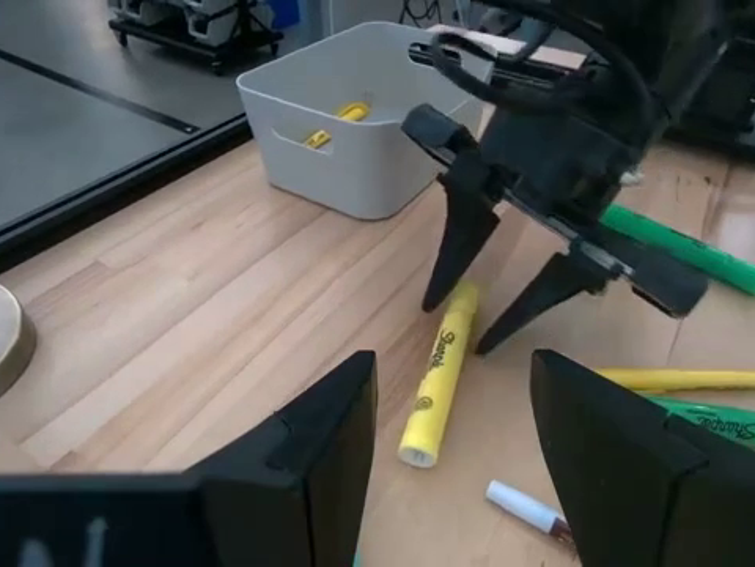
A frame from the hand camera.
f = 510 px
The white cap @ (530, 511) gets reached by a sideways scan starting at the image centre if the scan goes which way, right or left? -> right
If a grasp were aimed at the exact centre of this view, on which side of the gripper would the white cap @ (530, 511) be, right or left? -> right
